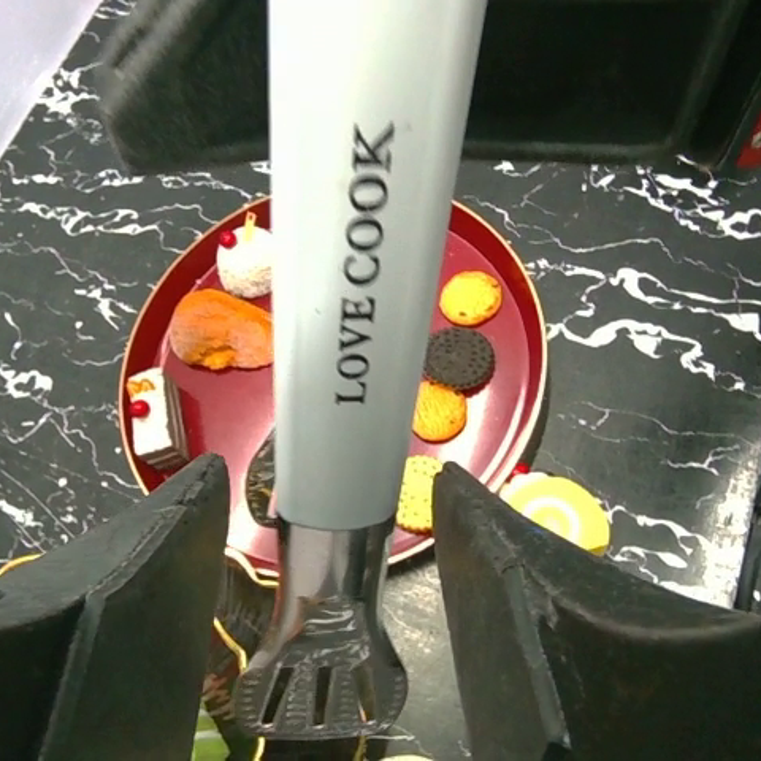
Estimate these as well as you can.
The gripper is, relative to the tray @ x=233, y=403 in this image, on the right.
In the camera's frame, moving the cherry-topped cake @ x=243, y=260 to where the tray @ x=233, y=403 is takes 0 cm to the left, 11 cm down and 2 cm back.
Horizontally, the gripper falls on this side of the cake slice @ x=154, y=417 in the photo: right
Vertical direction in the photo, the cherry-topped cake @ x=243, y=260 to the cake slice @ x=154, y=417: down.
